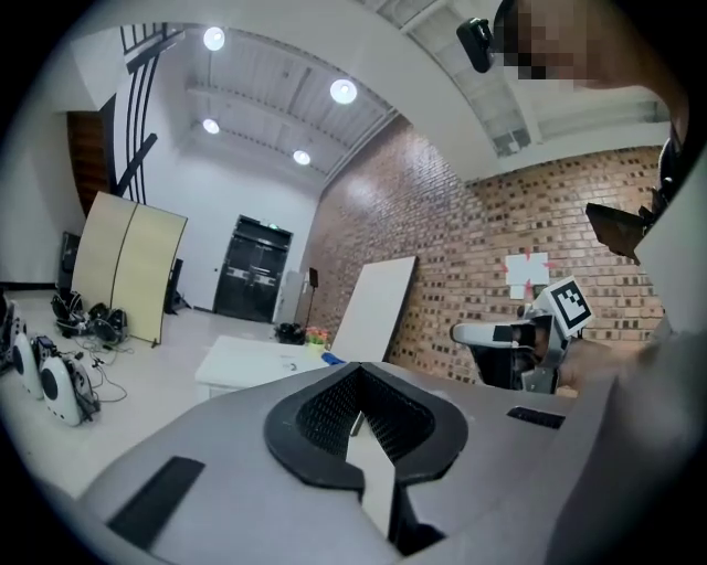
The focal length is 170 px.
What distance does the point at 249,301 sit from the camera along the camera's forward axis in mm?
4869

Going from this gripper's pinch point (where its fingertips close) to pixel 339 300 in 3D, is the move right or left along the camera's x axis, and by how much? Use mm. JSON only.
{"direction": "left", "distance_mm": 304}

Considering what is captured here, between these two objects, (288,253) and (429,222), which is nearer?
(429,222)

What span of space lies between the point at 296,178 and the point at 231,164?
7.978 feet

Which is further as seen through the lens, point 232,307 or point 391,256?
point 232,307

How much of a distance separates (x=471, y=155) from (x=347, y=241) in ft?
7.893

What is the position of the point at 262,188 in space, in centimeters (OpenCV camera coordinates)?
(-332.1, -323.4, 497.1)

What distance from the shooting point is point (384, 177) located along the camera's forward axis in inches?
103.33

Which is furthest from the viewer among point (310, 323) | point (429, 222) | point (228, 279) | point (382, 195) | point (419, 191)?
point (228, 279)

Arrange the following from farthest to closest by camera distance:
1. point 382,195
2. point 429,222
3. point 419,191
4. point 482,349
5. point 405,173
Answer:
point 382,195, point 405,173, point 419,191, point 429,222, point 482,349

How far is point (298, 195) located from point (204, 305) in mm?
4952

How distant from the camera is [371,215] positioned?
2.654m

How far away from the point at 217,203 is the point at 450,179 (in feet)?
20.376

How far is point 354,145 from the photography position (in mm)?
4485

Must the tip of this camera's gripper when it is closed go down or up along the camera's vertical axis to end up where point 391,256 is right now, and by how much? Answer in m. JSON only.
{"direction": "up", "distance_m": 0.345}

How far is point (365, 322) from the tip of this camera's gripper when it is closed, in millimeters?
1722

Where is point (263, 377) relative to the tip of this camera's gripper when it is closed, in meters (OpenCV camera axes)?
(-0.421, 0.380, 0.510)

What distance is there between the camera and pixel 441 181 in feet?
5.292

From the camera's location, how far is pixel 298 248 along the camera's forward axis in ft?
19.166

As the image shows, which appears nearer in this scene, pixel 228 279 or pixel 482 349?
pixel 482 349

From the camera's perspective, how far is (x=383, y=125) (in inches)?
127.87

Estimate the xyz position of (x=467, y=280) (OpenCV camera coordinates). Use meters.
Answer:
(0.887, 0.006, 1.199)

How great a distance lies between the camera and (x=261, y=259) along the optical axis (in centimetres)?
514.7

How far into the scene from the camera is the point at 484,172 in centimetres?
114.5

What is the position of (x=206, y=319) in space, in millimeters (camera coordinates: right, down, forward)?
(-3904, 1021, 3395)

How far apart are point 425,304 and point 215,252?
5.787m

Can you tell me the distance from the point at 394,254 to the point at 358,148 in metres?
4.163
